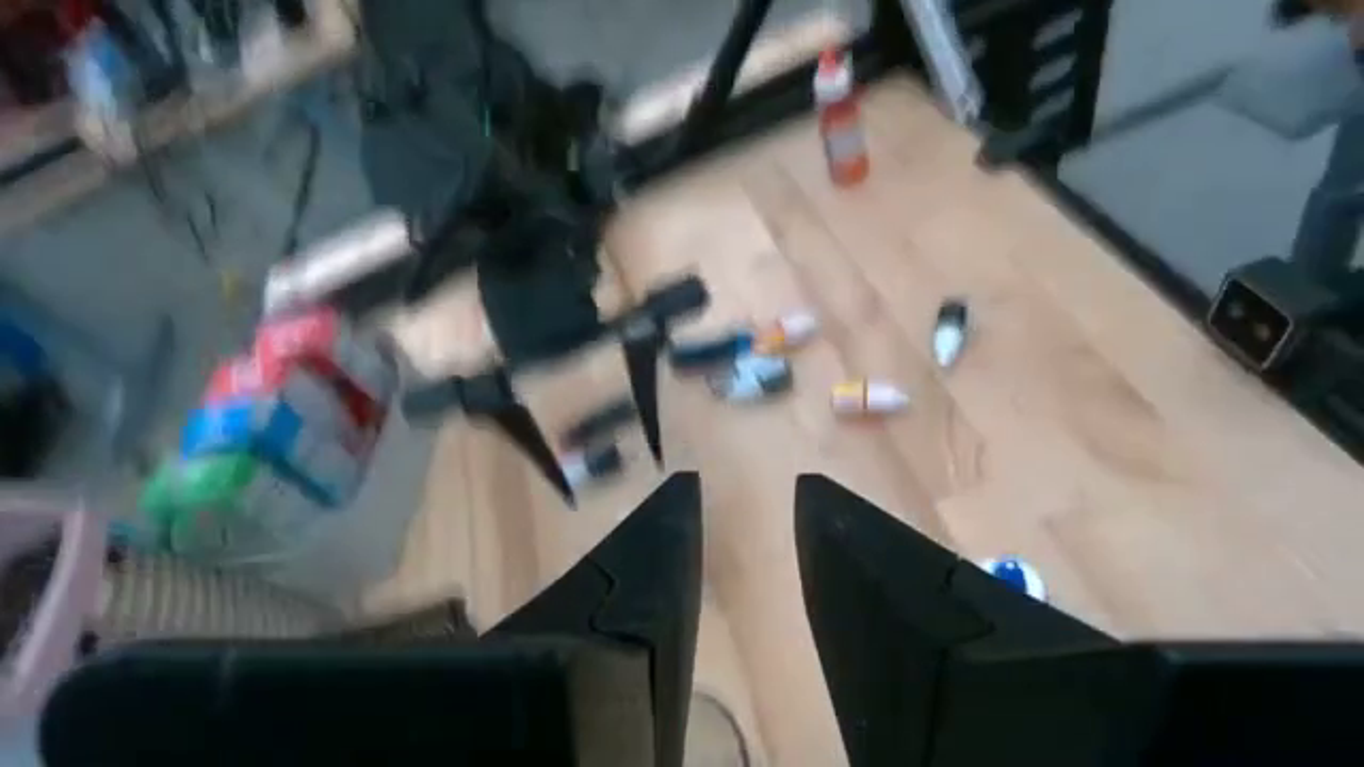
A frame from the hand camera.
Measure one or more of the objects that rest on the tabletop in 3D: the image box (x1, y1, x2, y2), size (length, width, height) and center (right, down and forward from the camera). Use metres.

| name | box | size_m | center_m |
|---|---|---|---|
| small white orange bottle | [831, 379, 910, 415] | [0.047, 0.018, 0.018] | [0.124, 0.011, 0.453] |

